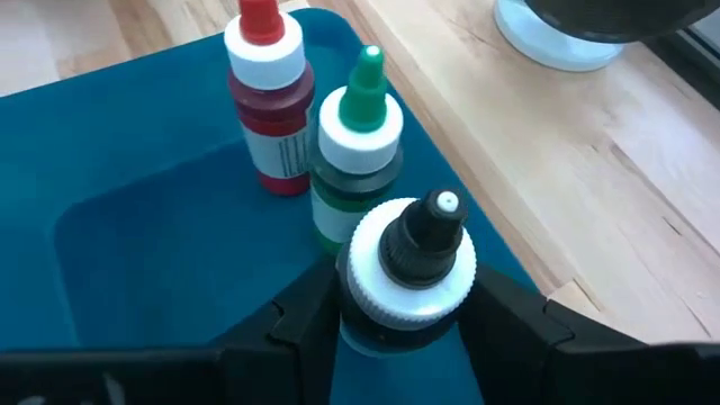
Prompt: To the gripper's fingertips, which is closer: the red-topped bottle near [266, 96] or the green-topped bottle near [360, 141]? Answer in JSON.
Response: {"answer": "green-topped bottle"}

Prompt: Which horizontal direction does the dark-topped bottle near [411, 261] take toward the red-topped bottle near [266, 96] in this image, right or left? Answer in JSON.
Response: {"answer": "left"}

Prompt: If the green-topped bottle near [360, 141] stays put, does the dark-topped bottle near [411, 261] need a nudge closer to the camera or farther from the camera to meet it? Answer in JSON.
Response: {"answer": "farther"}

Prompt: The dark-topped bottle near [411, 261] won't move. To reach it, does the red-topped bottle near [266, 96] go up or down in the image? Answer in JSON.
Response: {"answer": "down"}

